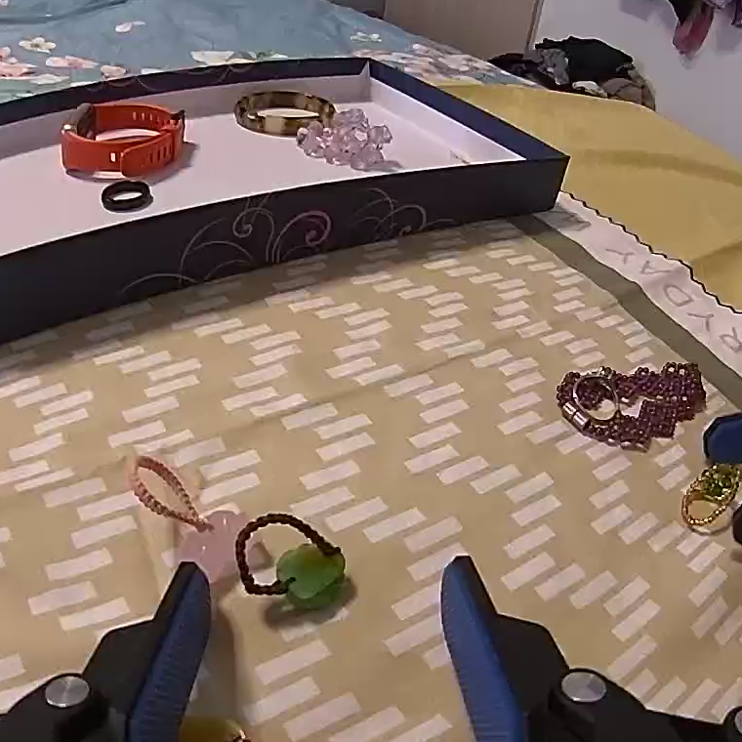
Taking image rows numbered from the bottom, is the row of the green pendant at (310, 574) minus the row of the orange watch at (132, 155) negative or positive?
(A) positive (B) negative
Answer: (B)
If this photo were flipped upside down, would the green pendant at (310, 574) appear above the orange watch at (132, 155)?
(A) no (B) yes
Answer: (B)
In image terms, which way, left or right, should the gripper shift to go from the green pendant at (310, 574) over to the orange watch at (132, 155)?
(A) left (B) right
Answer: (A)
